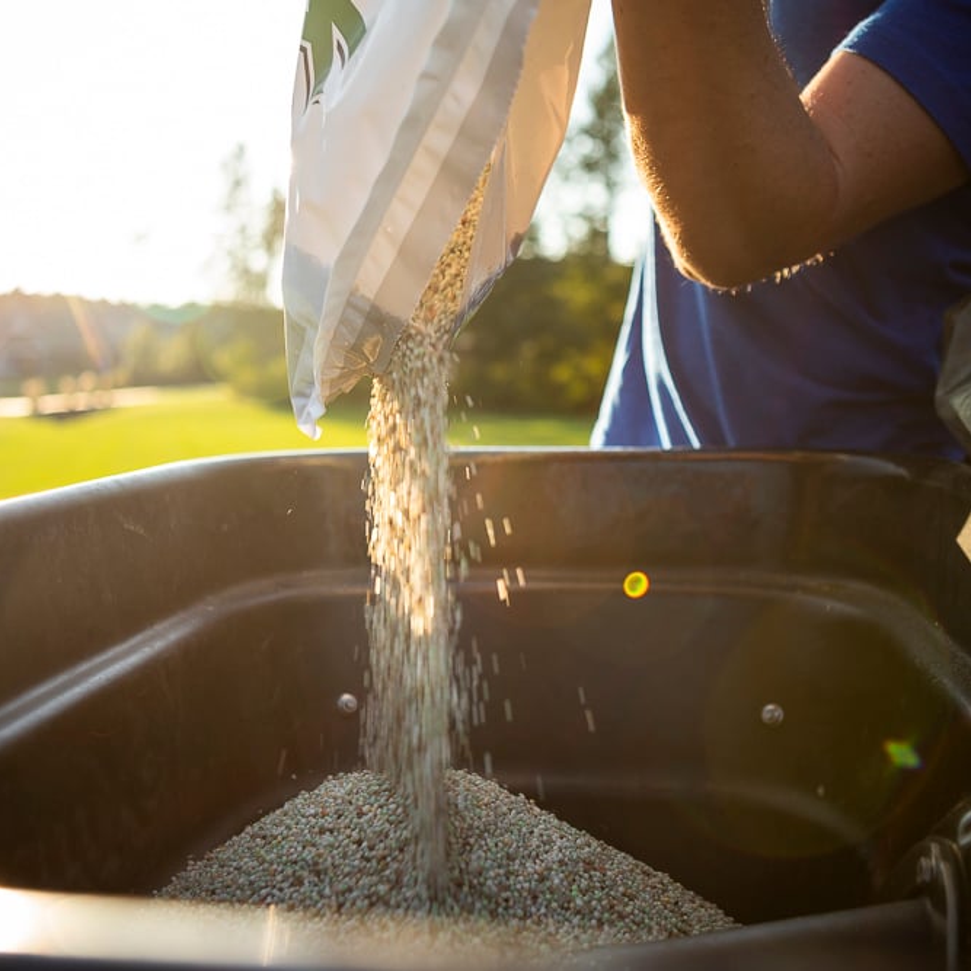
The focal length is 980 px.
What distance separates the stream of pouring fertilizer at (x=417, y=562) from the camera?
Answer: 55.9 centimeters
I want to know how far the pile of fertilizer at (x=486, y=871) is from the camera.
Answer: 56.6 centimeters
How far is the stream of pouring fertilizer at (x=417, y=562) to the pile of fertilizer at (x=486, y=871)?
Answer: 18.4 centimeters
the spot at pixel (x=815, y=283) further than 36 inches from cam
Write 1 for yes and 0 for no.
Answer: 0
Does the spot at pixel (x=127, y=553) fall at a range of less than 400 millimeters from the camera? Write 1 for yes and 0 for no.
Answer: 0
